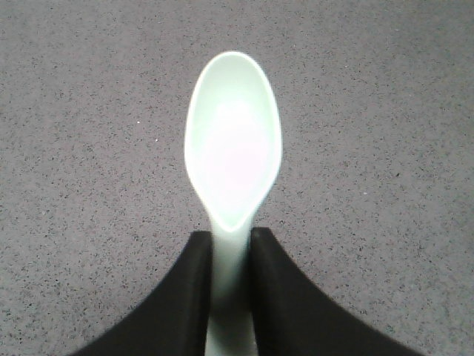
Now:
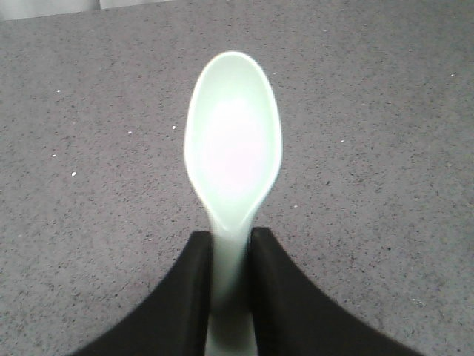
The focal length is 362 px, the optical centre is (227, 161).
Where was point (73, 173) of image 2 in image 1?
[156, 140]
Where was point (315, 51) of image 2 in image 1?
[388, 49]
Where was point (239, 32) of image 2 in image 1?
[314, 24]
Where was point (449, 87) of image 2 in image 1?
out of view
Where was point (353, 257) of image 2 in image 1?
[421, 247]
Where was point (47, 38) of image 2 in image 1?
[133, 15]
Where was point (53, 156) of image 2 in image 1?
[138, 122]
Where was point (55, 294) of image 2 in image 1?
[139, 245]
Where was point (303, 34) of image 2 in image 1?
[376, 31]
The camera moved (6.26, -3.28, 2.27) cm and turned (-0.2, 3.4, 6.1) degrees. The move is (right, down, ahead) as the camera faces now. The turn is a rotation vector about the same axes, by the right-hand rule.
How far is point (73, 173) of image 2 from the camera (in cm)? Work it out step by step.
Match in image 1: (156, 140)
Lens distortion: small
Without the rotation = (156, 140) rotated by (0.2, -3.4, -6.1) degrees = (131, 147)
Disparity in x = 131 - 73 = 58 px
Pixels from centre = 131 - 227 = -96 px
Depth = (focal length × move right - pixels from centre × move ahead) / disparity = (362 × 6.26 - (-96) × 2.27) / 58 = (2266.12 - (-217.92)) / 58 = 2484.04 / 58 = 42.8 cm
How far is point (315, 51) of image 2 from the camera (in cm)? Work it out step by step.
Match in image 1: (388, 49)
Lens distortion: small
Without the rotation = (388, 49) rotated by (0.2, -3.4, -6.1) degrees = (351, 35)
Disparity in x = 351 - 315 = 36 px
Pixels from centre = 351 - 227 = 124 px
Depth = (focal length × move right - pixels from centre × move ahead) / disparity = (362 × 6.26 - 124 × 2.27) / 36 = (2266.12 - 281.48) / 36 = 1984.64 / 36 = 55.1 cm
